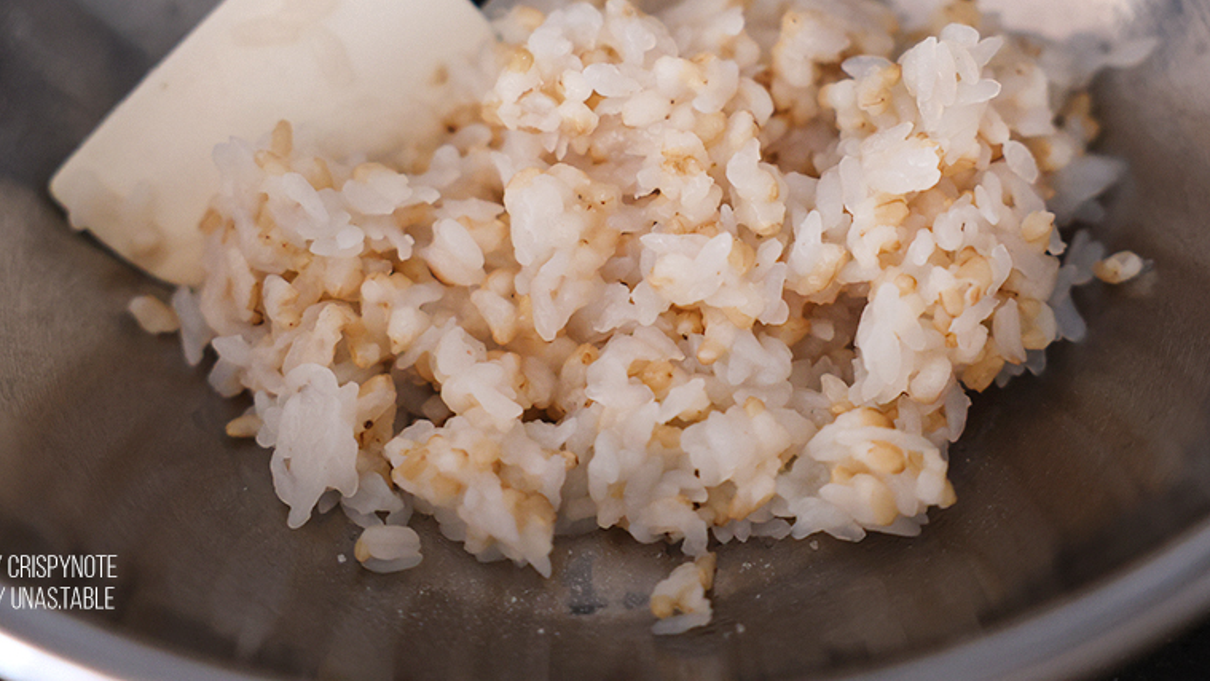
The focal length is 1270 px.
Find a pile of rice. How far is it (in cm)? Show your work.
Pixel: (660, 273)
Endpoints: (214, 377), (1107, 161)
Span in pixels = sqrt((1107 - 214)^2 + (377 - 161)^2) = 919 px
True span: about 13.8 cm
Distance = focal length * true span / span in pixels = 1270 * 13.8 / 919 = 19.1 cm
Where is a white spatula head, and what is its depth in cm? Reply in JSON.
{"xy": [265, 74], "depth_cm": 22.0}
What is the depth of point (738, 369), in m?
0.185
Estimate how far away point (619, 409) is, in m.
0.183
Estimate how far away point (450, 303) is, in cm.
19.7
